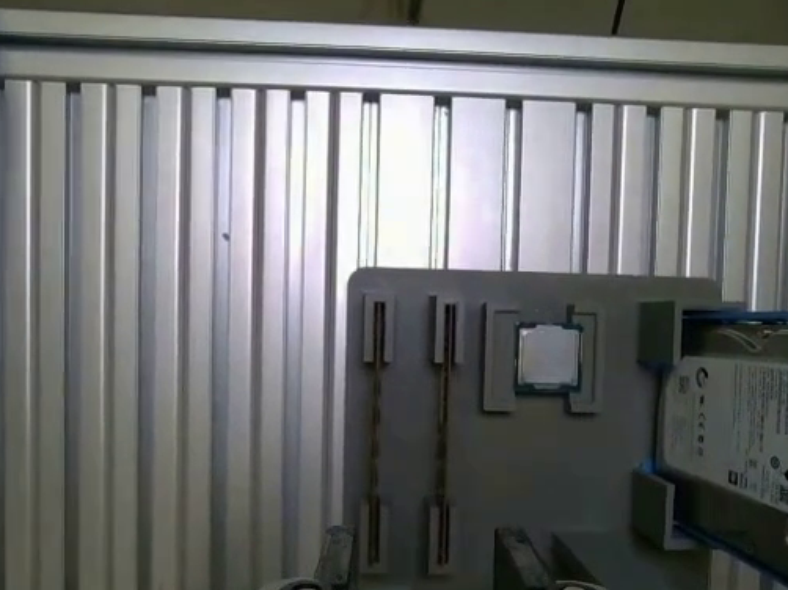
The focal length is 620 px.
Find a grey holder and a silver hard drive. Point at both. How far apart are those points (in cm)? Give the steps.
Grey holder: at (539, 471), depth ~ 34.0 cm
Silver hard drive: at (766, 443), depth ~ 25.2 cm
Gap across the image ~ 7.7 cm
Depth gap = 34.0 - 25.2 = 8.8 cm
Total distance = sqrt(gap across the image**2 + depth gap**2) = sqrt(7.7**2 + 8.8**2) = 11.7 cm
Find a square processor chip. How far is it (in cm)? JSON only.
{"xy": [548, 360], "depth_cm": 32.5}
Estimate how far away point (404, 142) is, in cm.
33.6
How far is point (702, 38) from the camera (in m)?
0.345
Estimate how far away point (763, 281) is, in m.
0.348
